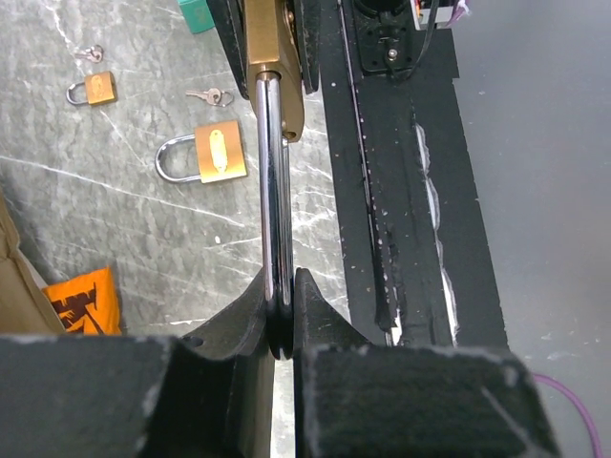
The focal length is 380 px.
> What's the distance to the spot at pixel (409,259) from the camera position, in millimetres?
400 mm
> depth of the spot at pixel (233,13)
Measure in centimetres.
11.0 cm
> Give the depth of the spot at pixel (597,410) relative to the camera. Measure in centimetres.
36.8 cm
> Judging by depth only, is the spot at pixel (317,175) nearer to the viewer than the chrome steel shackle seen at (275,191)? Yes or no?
no
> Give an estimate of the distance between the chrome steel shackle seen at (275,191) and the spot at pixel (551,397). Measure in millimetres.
410 mm
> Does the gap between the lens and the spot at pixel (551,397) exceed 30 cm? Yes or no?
yes
